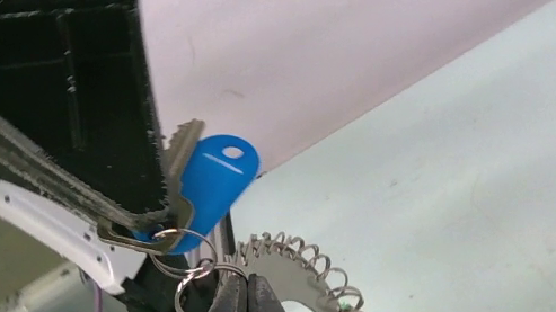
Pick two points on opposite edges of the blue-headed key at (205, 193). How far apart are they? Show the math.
True size ≈ 1.7 cm
Edges: (182, 174), (227, 211)
Apparent size = √((227 − 182)² + (211 − 174)²) = 58 px
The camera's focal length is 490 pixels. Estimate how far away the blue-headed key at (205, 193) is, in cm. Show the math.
Depth = focal length × true size ÷ apparent size = 490 × 1.7 ÷ 58 = 14.4 cm
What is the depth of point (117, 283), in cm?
52.7
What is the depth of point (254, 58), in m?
0.741
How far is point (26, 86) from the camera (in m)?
0.148
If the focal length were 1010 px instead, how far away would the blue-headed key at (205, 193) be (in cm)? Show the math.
Depth = focal length × true size ÷ apparent size = 1010 × 1.7 ÷ 58 = 29.6 cm
